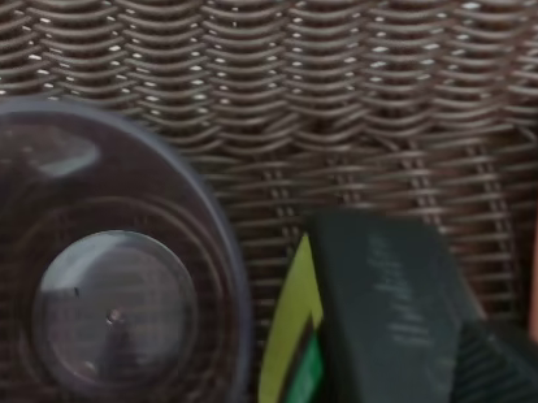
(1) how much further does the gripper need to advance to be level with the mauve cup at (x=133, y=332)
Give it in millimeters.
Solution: About 86 mm along the axis.
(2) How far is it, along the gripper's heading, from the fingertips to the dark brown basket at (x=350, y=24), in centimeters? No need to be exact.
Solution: Roughly 9 cm.
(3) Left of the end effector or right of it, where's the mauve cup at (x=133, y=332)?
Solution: The mauve cup at (x=133, y=332)? left.
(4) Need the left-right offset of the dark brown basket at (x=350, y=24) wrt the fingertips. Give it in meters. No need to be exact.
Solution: Roughly 0.04 m right for the dark brown basket at (x=350, y=24).
